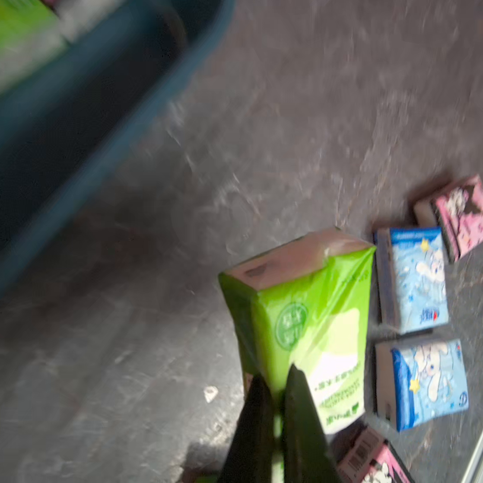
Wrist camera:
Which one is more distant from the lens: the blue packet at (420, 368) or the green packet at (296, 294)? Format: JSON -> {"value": "blue packet"}
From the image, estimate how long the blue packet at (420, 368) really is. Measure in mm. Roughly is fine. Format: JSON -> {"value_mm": 74}
